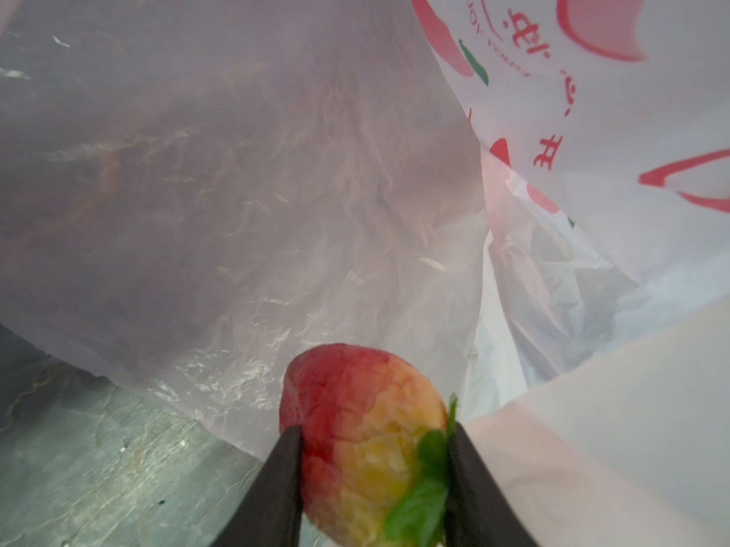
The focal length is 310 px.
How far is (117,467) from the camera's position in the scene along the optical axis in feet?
0.419

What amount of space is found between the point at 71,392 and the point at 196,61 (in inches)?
5.78

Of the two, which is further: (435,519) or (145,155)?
(145,155)

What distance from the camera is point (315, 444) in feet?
0.263

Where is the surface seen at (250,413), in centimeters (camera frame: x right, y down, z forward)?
(-6.1, 7.1, 16.6)

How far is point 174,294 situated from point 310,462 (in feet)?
0.339

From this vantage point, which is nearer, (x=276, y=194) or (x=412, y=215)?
(x=276, y=194)

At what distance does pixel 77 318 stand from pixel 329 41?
20.3cm

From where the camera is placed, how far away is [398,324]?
9.73 inches

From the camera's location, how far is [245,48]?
0.164 meters

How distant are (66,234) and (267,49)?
0.438ft

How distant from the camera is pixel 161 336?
13.8cm

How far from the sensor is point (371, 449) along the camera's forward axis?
7.6 centimetres

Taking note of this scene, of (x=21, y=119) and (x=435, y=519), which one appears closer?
(x=435, y=519)

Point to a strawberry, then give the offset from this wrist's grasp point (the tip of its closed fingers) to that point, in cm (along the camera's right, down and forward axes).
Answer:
[340, 394], offset (-0.6, -1.9, -1.3)

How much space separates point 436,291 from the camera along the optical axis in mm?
284

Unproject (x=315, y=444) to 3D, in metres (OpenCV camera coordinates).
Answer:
(-0.013, 0.042, 0.080)

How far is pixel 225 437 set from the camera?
157mm
